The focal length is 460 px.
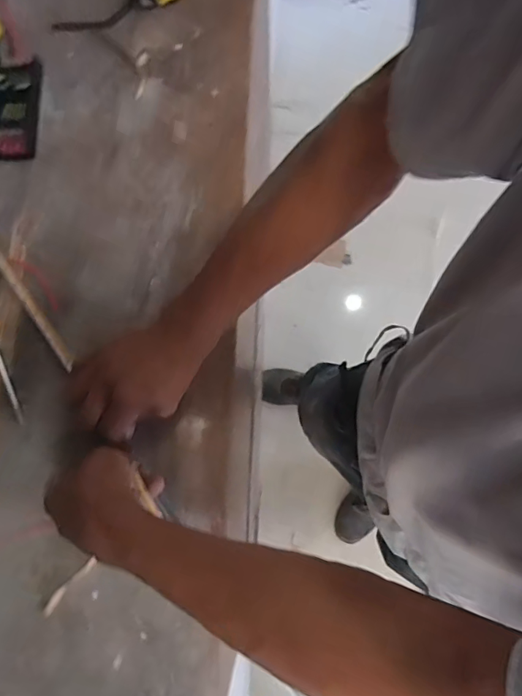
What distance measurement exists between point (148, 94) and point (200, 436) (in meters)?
0.438

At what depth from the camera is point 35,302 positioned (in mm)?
520

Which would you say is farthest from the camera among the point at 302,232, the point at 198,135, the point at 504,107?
the point at 198,135

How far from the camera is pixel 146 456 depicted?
0.471 m

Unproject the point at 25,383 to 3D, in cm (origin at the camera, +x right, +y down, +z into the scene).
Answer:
(-24.9, 3.9, 49.2)

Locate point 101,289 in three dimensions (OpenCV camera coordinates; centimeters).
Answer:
(-18.1, -6.6, 52.7)

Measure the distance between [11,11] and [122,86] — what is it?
195mm

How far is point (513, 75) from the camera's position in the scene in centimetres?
21.8

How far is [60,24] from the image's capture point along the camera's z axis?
62.9 cm

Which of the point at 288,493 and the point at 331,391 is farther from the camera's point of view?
the point at 288,493

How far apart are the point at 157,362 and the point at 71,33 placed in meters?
0.503

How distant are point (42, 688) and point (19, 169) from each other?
21.97 inches

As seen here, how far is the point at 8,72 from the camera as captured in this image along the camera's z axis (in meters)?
0.586

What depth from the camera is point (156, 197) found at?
56.2 cm

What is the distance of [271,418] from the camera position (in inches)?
53.55

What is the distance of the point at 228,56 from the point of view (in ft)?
1.980

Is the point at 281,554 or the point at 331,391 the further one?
the point at 331,391

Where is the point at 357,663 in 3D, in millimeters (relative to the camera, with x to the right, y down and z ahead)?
(52, 169, 239)

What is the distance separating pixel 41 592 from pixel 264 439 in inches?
36.63

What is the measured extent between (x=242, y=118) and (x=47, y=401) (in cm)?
41.4

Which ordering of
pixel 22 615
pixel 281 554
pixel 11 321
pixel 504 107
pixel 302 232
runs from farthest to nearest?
1. pixel 11 321
2. pixel 22 615
3. pixel 302 232
4. pixel 281 554
5. pixel 504 107

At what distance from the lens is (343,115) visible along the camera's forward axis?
0.329 meters

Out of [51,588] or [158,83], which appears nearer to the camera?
[51,588]
